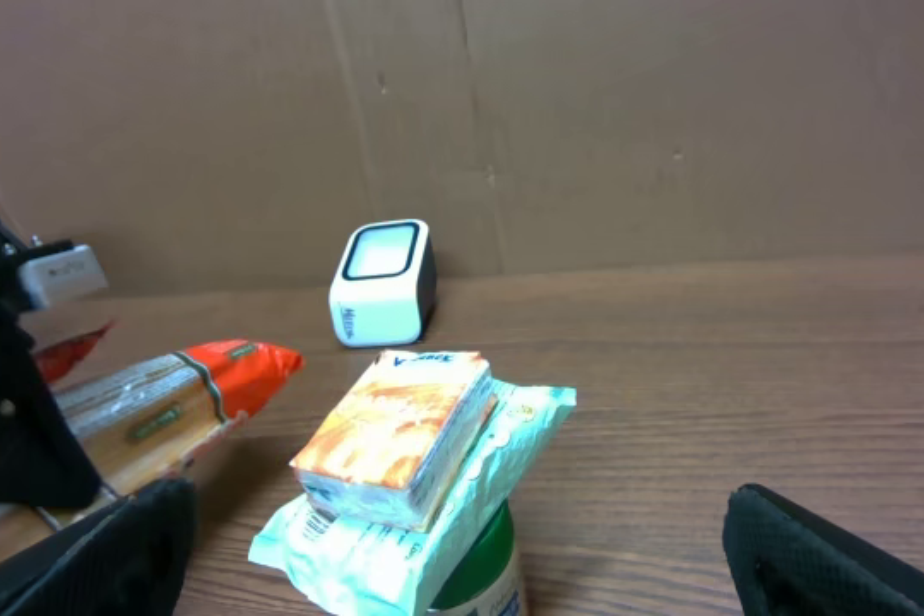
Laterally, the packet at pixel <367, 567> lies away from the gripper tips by 3.3 cm to the left.
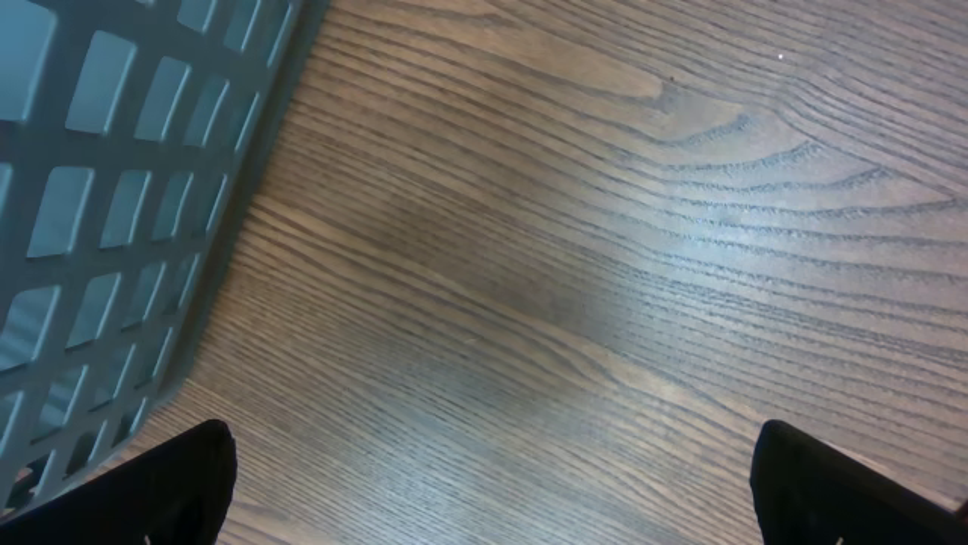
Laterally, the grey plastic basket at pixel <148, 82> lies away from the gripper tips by 9.9 cm to the left.
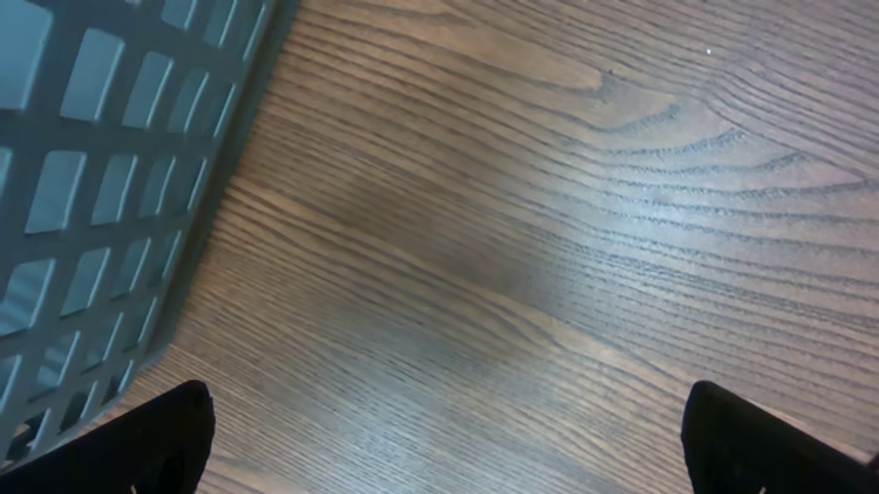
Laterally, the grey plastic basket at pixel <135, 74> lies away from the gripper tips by 9.8 cm to the left.
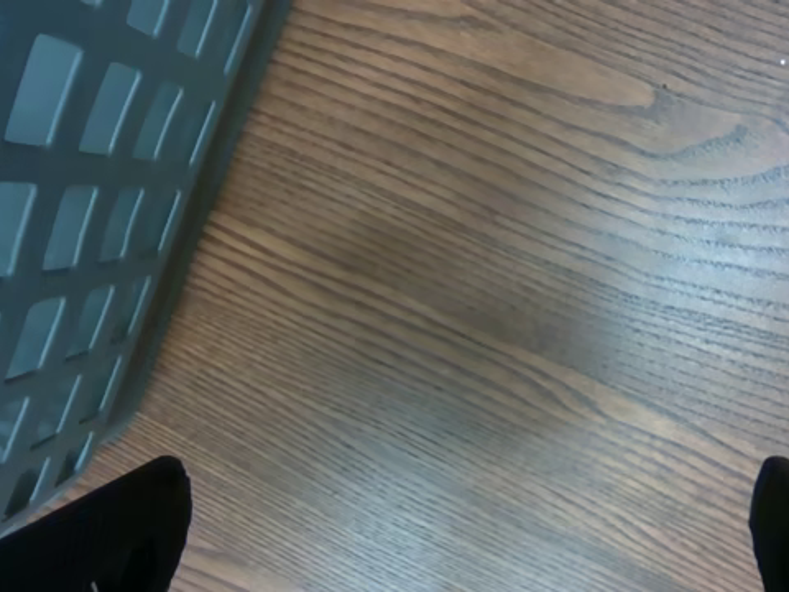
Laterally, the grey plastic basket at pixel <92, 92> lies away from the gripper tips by 9.9 cm to the left.
